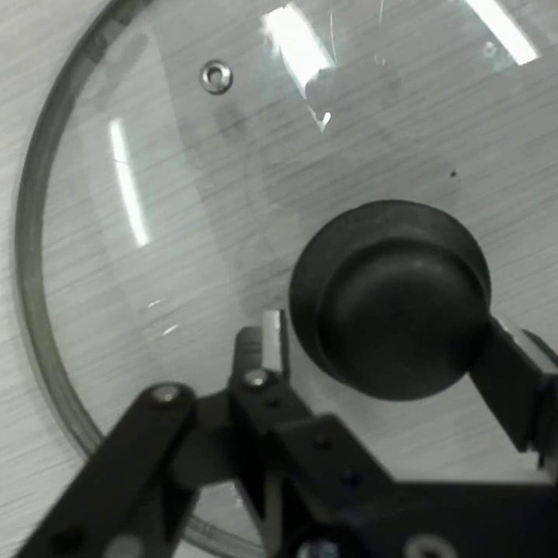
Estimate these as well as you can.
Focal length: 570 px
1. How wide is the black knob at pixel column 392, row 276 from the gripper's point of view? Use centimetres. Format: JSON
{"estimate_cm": 5.5}
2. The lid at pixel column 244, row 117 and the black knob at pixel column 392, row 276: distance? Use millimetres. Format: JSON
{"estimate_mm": 84}
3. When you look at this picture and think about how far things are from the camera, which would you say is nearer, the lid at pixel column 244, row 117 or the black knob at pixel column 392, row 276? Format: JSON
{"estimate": "black knob"}
